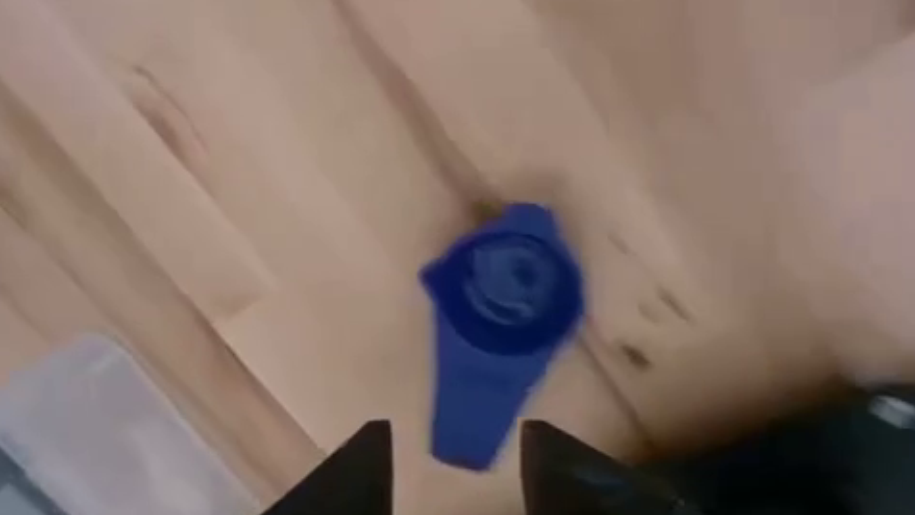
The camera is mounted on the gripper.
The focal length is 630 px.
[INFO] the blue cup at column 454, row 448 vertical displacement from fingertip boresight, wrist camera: Down: 3.4 inches
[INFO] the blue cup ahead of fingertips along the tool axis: 5.6 inches
